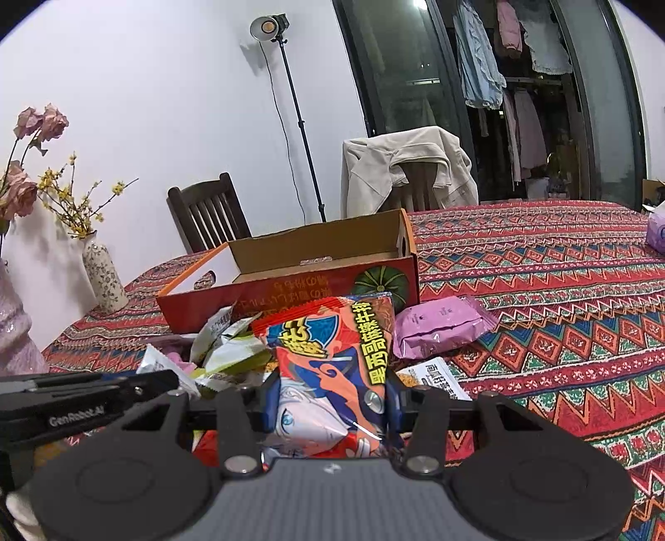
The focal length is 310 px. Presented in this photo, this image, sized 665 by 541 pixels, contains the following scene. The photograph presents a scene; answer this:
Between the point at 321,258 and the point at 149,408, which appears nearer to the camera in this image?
the point at 149,408

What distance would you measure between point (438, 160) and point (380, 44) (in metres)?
1.280

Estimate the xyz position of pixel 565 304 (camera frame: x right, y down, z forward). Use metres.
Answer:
(0.252, 0.005, 0.267)

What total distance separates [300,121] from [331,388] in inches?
76.58

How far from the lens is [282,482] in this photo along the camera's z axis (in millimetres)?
51

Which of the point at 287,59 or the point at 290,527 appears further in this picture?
the point at 287,59

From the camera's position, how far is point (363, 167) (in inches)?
46.99

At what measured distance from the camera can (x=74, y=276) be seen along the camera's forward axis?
583 millimetres

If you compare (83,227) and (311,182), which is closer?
(83,227)

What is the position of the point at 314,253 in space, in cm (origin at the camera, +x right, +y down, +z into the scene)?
(-3.4, -8.2, 54.2)

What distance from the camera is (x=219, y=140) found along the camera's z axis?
1.227 m

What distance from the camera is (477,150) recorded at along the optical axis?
2.649 meters

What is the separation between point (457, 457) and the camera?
0.165m

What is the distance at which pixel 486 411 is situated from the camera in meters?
0.075

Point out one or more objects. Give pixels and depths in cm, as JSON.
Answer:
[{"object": "large red chip bag", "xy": [333, 358], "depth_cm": 14.0}, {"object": "floral vase", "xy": [104, 275], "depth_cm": 55.8}]

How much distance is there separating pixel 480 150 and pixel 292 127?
204.6 centimetres

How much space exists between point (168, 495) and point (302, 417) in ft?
0.215

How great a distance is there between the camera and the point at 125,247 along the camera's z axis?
0.763 metres
